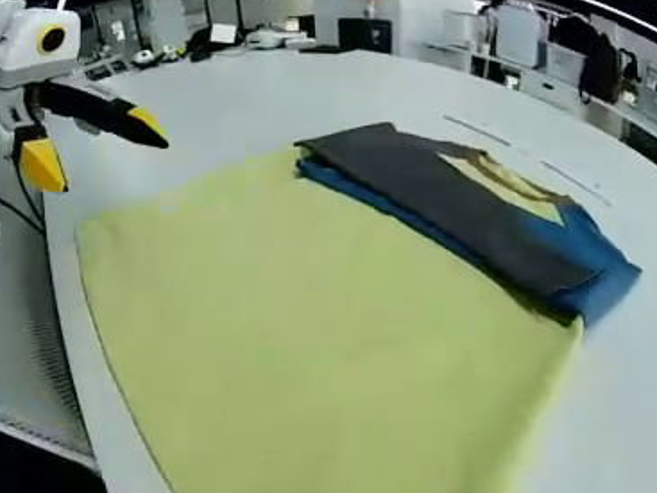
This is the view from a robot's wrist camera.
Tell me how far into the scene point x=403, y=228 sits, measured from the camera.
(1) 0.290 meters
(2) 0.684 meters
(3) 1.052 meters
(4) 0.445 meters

(1) 0.290 meters

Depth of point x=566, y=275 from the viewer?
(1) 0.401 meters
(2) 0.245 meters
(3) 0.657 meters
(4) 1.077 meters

(2) 0.245 meters

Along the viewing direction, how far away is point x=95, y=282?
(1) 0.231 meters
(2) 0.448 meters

(1) 0.231 meters

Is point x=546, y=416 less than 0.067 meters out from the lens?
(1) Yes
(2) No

(2) No

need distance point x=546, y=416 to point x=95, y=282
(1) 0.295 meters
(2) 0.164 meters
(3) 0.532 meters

(1) 0.295 meters

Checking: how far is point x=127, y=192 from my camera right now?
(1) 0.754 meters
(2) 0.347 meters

(2) 0.347 meters

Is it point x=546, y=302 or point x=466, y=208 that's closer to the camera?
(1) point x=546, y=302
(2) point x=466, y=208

(1) point x=546, y=302

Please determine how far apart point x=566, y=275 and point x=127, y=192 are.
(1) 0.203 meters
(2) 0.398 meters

(2) 0.398 meters

